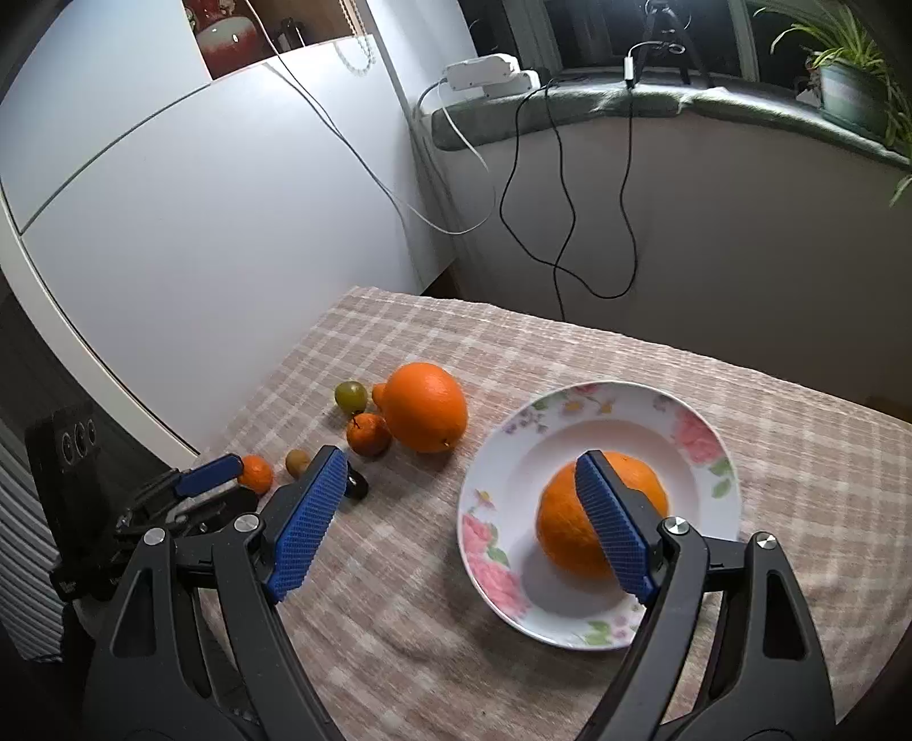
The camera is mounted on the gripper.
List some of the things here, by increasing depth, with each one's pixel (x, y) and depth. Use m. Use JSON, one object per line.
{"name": "orange fruit", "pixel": [565, 533], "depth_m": 0.156}
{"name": "white floral plate", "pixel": [503, 557], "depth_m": 0.190}
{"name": "orange fruit", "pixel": [424, 408], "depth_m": 0.246}
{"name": "orange fruit", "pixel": [367, 434], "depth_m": 0.287}
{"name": "orange fruit", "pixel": [257, 475], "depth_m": 0.289}
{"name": "small brown fruit", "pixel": [297, 460], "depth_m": 0.295}
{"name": "green round fruit", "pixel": [351, 397], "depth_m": 0.329}
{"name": "white power adapter", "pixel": [499, 74], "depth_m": 0.415}

